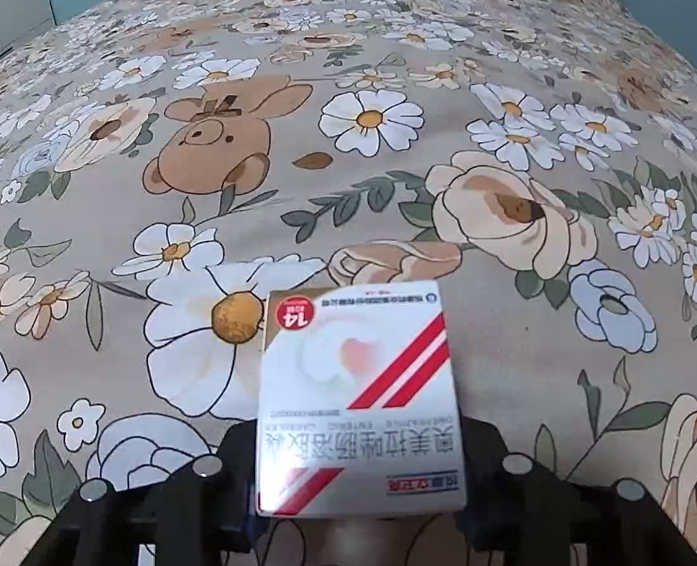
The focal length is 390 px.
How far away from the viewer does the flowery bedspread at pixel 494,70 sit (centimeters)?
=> The camera is 31.1 cm from the flowery bedspread at pixel 494,70.
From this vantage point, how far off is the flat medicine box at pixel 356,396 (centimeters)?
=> 8.2 cm.
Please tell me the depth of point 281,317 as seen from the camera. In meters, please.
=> The depth is 0.095 m.
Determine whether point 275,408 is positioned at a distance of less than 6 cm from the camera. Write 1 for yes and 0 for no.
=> 0
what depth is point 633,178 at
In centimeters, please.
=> Close to 21.3 cm.
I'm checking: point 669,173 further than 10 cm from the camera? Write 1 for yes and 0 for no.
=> 1
